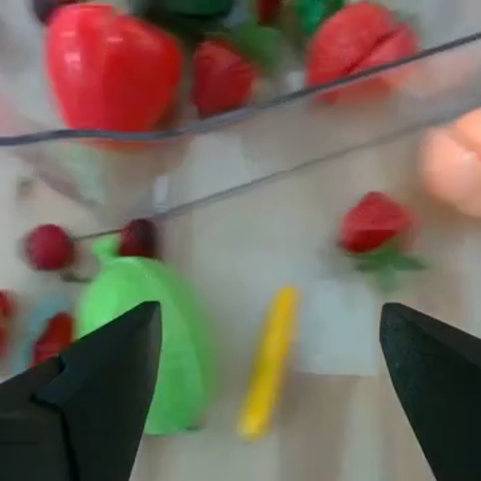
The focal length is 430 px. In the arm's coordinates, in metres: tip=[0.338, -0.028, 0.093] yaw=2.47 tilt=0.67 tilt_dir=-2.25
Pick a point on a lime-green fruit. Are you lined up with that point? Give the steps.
Lime-green fruit: pixel (136, 279)
Where the gripper would land if lowered straight down: (256, 349)
Error right in the picture ≈ -0.047 m
Error up in the picture ≈ 0.022 m
Picture right, in the arm's axes = (cos(yaw), sin(yaw)) = (cos(2.47), sin(2.47)) = (-0.783, 0.622)
Picture up, in the arm's axes = (-sin(yaw), cos(yaw)) = (-0.622, -0.783)
Move = error right × picture right + error up × picture up = -0.047 × (-0.783, 0.622) + 0.022 × (-0.622, -0.783) = (0.023, -0.046) m
Target = tip + move = (0.338, -0.028) + (0.023, -0.046) = (0.361, -0.074) m
Length of the move = √(0.023² + (-0.046)²) = 0.051 m
Lined up (within 0.02 m)? 0.051 ≥ 0.02, so no
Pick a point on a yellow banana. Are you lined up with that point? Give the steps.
Yellow banana: pixel (278, 336)
Where the gripper would land if lowered straight down: (256, 349)
Error right in the picture ≈ 0.008 m
Error up in the picture ≈ 0.005 m
Picture right, in the arm's axes = (cos(yaw), sin(yaw)) = (cos(2.47), sin(2.47)) = (-0.783, 0.622)
Picture up, in the arm's axes = (-sin(yaw), cos(yaw)) = (-0.622, -0.783)
Move = error right × picture right + error up × picture up = 0.008 × (-0.783, 0.622) + 0.005 × (-0.622, -0.783) = (-0.009, 0.001) m
Target = tip + move = (0.338, -0.028) + (-0.009, 0.001) = (0.329, -0.027) m
Length of the move = √((-0.009)² + 0.001²) = 0.009 m
Lined up (within 0.02 m)? 0.009 < 0.02, so yes
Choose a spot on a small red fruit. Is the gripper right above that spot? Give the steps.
Small red fruit: pixel (50, 246)
Where the gripper would land if lowered straight down: (256, 349)
Error right in the picture ≈ -0.090 m
Error up in the picture ≈ 0.042 m
Picture right, in the arm's axes = (cos(yaw), sin(yaw)) = (cos(2.47), sin(2.47)) = (-0.783, 0.622)
Picture up, in the arm's axes = (-sin(yaw), cos(yaw)) = (-0.622, -0.783)
Move = error right × picture right + error up × picture up = -0.090 × (-0.783, 0.622) + 0.042 × (-0.622, -0.783) = (0.044, -0.089) m
Target = tip + move = (0.338, -0.028) + (0.044, -0.089) = (0.382, -0.117) m
Length of the move = √(0.044² + (-0.089)²) = 0.099 m
Lined up (within 0.02 m)? 0.099 ≥ 0.02, so no
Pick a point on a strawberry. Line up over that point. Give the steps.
Strawberry: pixel (225, 74)
Where the gripper would land if lowered straight down: (256, 349)
Error right in the picture ≈ -0.014 m
Error up in the picture ≈ 0.117 m
Picture right, in the arm's axes = (cos(yaw), sin(yaw)) = (cos(2.47), sin(2.47)) = (-0.783, 0.622)
Picture up, in the arm's axes = (-sin(yaw), cos(yaw)) = (-0.622, -0.783)
Move = error right × picture right + error up × picture up = -0.014 × (-0.783, 0.622) + 0.117 × (-0.622, -0.783) = (-0.062, -0.100) m
Target = tip + move = (0.338, -0.028) + (-0.062, -0.100) = (0.276, -0.128) m
Length of the move = √((-0.062)² + (-0.100)²) = 0.118 m
Lined up before moving (within 0.02 m)? 0.118 ≥ 0.02, so no
